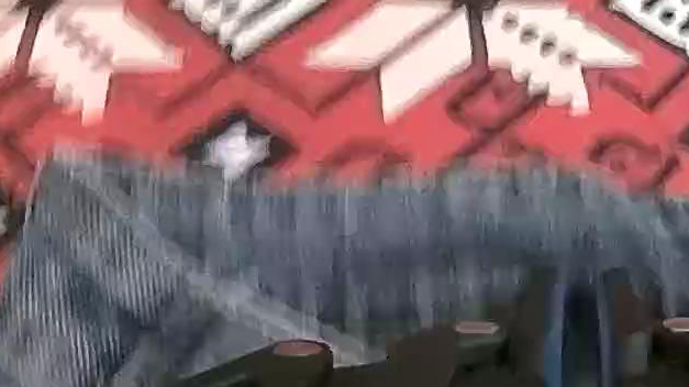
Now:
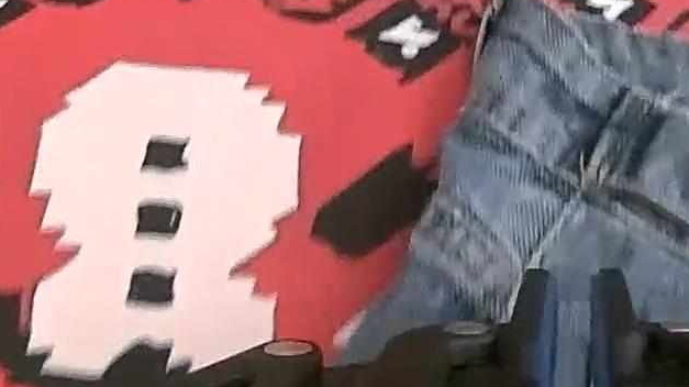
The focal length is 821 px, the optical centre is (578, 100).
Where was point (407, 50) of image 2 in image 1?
out of view
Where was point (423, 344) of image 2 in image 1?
on the gripper
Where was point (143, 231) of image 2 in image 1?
out of view
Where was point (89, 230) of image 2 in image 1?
out of view
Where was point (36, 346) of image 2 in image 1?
out of view
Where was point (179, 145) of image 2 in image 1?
out of view
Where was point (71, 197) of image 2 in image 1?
out of view
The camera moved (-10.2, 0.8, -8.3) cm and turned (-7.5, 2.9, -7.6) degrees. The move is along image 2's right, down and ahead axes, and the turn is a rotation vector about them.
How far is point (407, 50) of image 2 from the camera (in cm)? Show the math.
Same point in image 1: out of view, so can't triangulate
Depth by eye ≈ 22.8 cm
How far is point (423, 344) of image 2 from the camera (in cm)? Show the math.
Same point in image 1: it moves with the camera, so can't triangulate
Depth by eye ≈ 9.7 cm
